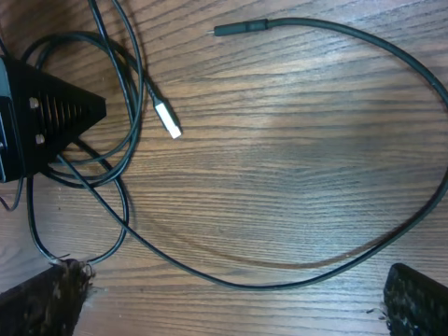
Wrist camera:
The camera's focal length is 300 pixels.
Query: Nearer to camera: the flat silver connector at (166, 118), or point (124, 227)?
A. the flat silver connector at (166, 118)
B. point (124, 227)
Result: A.
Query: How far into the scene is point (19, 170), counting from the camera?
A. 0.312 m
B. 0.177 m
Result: B.
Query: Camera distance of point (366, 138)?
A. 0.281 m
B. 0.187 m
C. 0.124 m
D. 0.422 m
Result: B.
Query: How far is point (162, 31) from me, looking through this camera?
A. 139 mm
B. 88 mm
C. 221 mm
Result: C.
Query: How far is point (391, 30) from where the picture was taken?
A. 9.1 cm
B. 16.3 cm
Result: B.
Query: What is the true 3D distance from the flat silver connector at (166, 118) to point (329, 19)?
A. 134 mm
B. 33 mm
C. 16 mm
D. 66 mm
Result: A.
